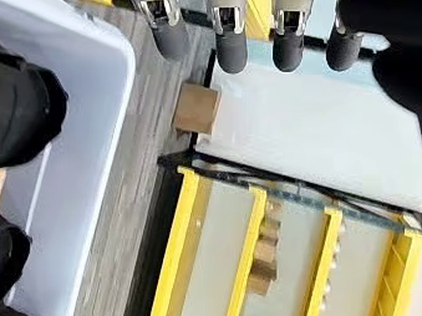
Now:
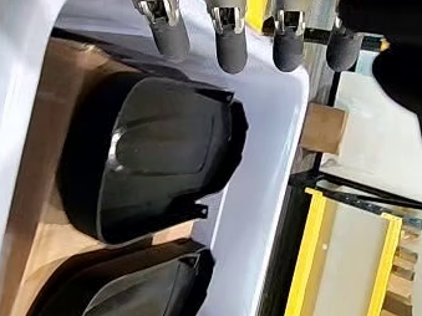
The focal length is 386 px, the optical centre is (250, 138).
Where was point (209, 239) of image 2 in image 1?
[25, 216]
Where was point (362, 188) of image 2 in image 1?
[234, 165]
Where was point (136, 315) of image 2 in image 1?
out of view
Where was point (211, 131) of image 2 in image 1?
[11, 100]
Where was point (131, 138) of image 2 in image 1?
out of view
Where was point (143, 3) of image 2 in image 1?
on the gripper
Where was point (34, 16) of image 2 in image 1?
out of view
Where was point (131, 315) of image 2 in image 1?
out of view
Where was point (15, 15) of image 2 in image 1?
out of view
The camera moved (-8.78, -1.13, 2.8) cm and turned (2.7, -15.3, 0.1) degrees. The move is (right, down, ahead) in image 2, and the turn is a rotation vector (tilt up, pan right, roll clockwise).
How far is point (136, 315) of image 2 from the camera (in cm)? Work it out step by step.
Same point in image 1: out of view, so can't triangulate
Estimated depth ≈ 39.0 cm
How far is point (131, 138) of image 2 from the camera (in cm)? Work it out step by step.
Same point in image 1: out of view, so can't triangulate
Estimated depth ≈ 30.3 cm
